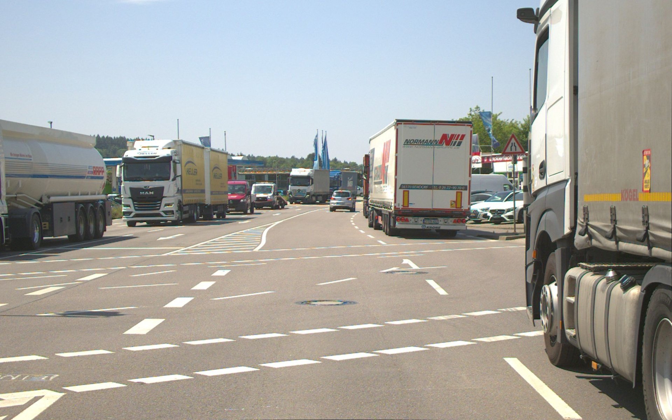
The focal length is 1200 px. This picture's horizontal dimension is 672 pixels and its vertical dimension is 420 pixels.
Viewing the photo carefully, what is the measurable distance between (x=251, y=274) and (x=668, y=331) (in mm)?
14976

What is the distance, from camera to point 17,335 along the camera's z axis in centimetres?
1247

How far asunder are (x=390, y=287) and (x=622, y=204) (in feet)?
36.6

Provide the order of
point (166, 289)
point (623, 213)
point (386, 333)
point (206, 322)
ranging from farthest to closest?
point (166, 289)
point (206, 322)
point (386, 333)
point (623, 213)

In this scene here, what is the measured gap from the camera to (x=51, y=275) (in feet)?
70.5

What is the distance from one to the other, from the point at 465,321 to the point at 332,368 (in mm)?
4163

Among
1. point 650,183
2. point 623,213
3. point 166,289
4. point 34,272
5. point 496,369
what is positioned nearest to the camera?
point 650,183

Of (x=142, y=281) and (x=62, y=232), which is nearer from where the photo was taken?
(x=142, y=281)

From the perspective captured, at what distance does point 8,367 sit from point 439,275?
37.9 ft

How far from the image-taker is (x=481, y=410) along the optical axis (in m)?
8.30

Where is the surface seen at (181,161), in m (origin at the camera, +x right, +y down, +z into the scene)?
(-6.98, -2.04, 55.04)

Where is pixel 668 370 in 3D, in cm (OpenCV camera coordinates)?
(191, 93, 685)

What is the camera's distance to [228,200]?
225ft

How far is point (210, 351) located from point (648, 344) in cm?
515

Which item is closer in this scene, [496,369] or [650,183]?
[650,183]

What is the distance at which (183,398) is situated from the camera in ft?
28.6

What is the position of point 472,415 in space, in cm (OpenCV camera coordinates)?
(94, 141, 815)

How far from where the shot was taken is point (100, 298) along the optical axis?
55.6 feet

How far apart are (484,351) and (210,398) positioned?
3.57m

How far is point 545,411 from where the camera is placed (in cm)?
824

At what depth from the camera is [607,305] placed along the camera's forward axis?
835 cm

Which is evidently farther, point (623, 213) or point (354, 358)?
point (354, 358)

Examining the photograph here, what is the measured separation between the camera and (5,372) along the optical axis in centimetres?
989
